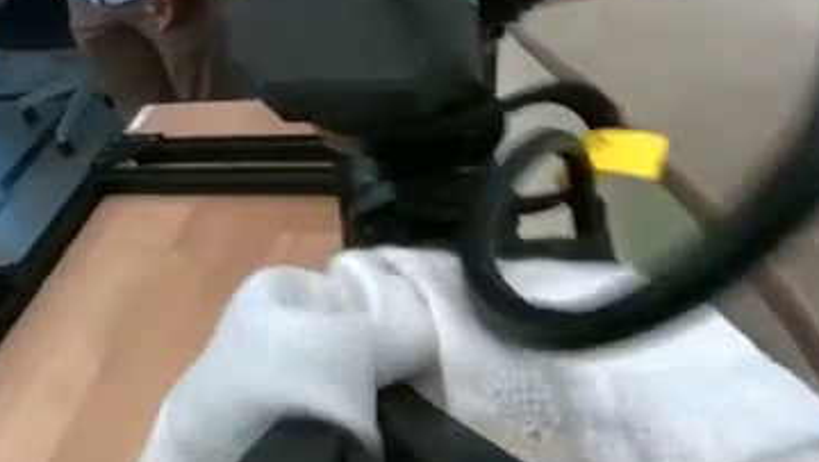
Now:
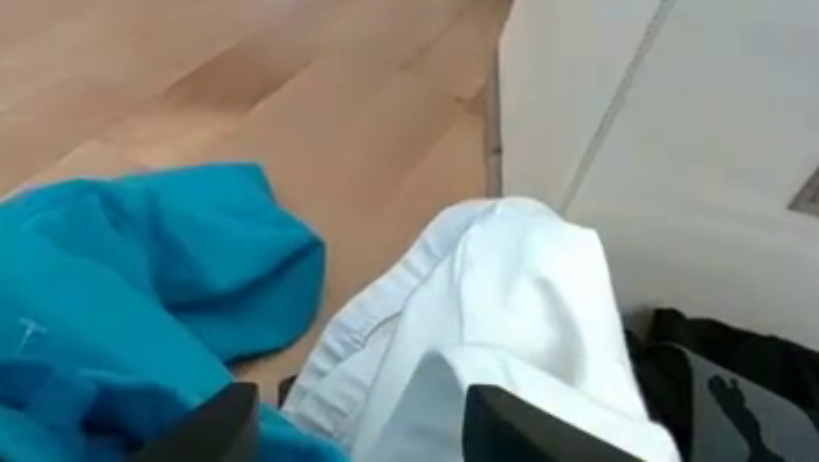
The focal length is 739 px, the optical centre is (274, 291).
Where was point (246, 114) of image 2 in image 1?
out of view
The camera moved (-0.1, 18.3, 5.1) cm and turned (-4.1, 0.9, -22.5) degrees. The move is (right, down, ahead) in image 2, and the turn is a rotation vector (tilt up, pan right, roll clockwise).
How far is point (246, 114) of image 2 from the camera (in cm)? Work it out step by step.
In image 1: out of view, so can't triangulate
Depth by eye: about 40.2 cm
